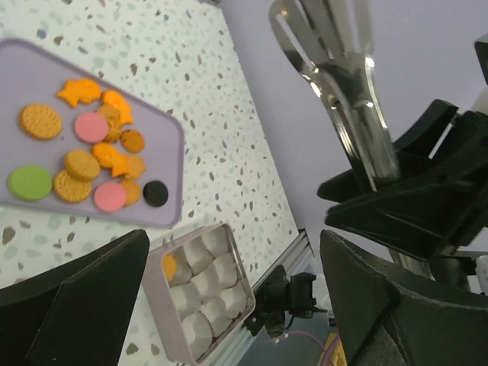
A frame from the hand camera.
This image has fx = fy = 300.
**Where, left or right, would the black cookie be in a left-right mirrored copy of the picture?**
right

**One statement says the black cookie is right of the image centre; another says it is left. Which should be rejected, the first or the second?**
the first

